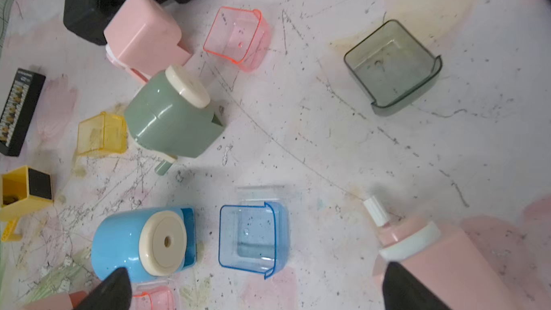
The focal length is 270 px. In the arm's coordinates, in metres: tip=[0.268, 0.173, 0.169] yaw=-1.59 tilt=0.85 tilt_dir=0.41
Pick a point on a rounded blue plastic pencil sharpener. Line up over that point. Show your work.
Rounded blue plastic pencil sharpener: at (137, 245)
Spot straight below the gripper: (333, 241)
Offset right in the image ≈ -0.139 m
Offset up in the image ≈ -0.003 m
Image right, in the arm's axes = (cos(yaw), sin(yaw)) = (cos(-1.59), sin(-1.59)) = (-0.019, -1.000)
Image up, in the arm's axes = (-sin(yaw), cos(yaw)) = (1.000, -0.019)
Move = offset right · image right + offset up · image up = -0.139 · (-0.019, -1.000) + (-0.003) · (1.000, -0.019) = (0.000, 0.139) m
Target = tip + move = (0.268, 0.173) + (0.000, 0.139) = (0.268, 0.312) m
Length of the move = √(0.000² + 0.139²) = 0.139 m
Lined up before moving (within 0.02 m)? 0.139 ≥ 0.02, so no
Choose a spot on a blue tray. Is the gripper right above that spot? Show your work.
Blue tray: at (253, 239)
Spot straight below the gripper: (333, 241)
Offset right in the image ≈ -0.076 m
Offset up in the image ≈ -0.001 m
Image right, in the arm's axes = (cos(yaw), sin(yaw)) = (cos(-1.59), sin(-1.59)) = (-0.019, -1.000)
Image up, in the arm's axes = (-sin(yaw), cos(yaw)) = (1.000, -0.019)
Move = offset right · image right + offset up · image up = -0.076 · (-0.019, -1.000) + (-0.001) · (1.000, -0.019) = (0.000, 0.076) m
Target = tip + move = (0.268, 0.173) + (0.000, 0.076) = (0.268, 0.249) m
Length of the move = √(0.000² + 0.076²) = 0.076 m
Lined up (within 0.02 m)? 0.076 ≥ 0.02, so no
